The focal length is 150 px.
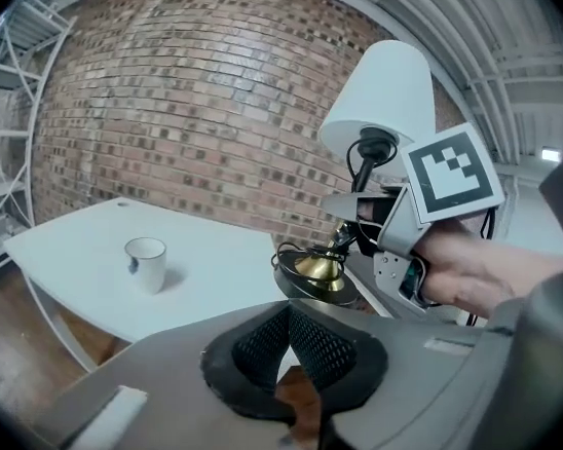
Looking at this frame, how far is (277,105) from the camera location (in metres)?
0.593

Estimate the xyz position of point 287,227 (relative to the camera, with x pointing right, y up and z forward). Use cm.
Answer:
(2.9, -1.4, 79.4)

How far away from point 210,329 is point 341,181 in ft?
2.723

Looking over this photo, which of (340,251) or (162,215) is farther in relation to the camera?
(162,215)

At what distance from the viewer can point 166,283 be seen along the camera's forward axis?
0.939 feet

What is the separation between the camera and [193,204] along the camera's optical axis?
672 mm

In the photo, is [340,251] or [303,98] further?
[303,98]

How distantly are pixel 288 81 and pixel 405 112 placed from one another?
732mm

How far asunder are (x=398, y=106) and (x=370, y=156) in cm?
8.0

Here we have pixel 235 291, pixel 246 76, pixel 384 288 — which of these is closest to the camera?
pixel 384 288

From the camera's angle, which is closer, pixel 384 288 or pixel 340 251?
pixel 384 288

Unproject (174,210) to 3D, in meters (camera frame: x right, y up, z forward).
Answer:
(-0.518, 0.067, 0.659)

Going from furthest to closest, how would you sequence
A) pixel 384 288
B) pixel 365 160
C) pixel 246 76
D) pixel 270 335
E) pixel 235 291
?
pixel 246 76
pixel 235 291
pixel 365 160
pixel 384 288
pixel 270 335

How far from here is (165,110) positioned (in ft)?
1.646

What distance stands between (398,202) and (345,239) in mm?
90

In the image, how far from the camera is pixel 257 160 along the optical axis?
0.662m

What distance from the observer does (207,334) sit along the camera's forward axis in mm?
67

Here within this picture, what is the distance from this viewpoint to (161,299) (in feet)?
0.802

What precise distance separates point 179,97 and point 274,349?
897mm

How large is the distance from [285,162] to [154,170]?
0.622 metres

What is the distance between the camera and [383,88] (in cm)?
10.5

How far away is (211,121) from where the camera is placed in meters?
0.566

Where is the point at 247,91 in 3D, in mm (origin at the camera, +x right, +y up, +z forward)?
(-155, 592, 547)
